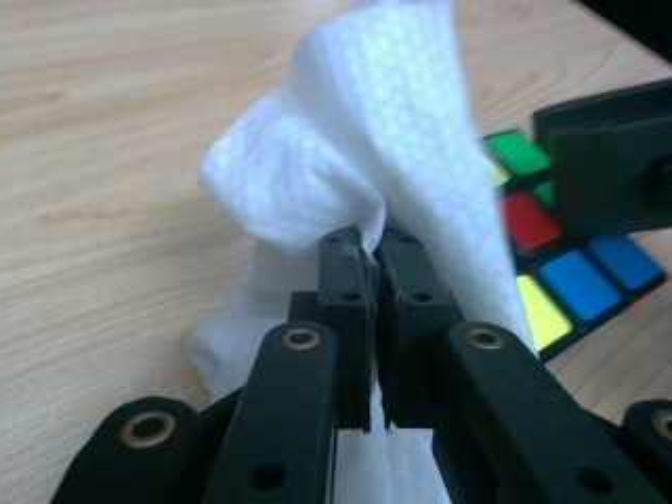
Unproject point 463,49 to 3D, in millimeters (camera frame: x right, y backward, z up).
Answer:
(76, -276, 122)

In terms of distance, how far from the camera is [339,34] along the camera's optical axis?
3.33 inches

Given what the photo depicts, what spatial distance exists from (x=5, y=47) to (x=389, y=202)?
0.613 feet

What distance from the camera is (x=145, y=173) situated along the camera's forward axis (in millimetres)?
161

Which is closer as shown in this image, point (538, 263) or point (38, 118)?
point (538, 263)

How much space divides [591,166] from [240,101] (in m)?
0.145

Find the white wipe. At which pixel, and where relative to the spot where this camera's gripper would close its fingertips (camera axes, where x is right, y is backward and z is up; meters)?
[372,158], offset (0.000, 0.028, 0.025)

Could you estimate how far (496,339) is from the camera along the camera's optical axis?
69mm

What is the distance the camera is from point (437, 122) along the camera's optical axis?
83mm

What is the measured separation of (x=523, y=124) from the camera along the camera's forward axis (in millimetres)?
243

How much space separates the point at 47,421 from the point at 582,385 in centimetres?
16.0

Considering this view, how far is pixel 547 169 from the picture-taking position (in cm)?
12.2

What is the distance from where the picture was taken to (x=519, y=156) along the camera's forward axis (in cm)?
12.3

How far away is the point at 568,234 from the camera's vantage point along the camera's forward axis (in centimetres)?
10.8

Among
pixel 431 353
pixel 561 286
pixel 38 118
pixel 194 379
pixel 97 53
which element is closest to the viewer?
pixel 431 353

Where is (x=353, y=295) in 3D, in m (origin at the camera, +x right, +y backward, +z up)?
(0.003, -0.076, -0.007)

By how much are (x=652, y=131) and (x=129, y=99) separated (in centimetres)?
17.5

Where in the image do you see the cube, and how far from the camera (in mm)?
(559, 276), 102 mm

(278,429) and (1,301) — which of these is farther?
(1,301)
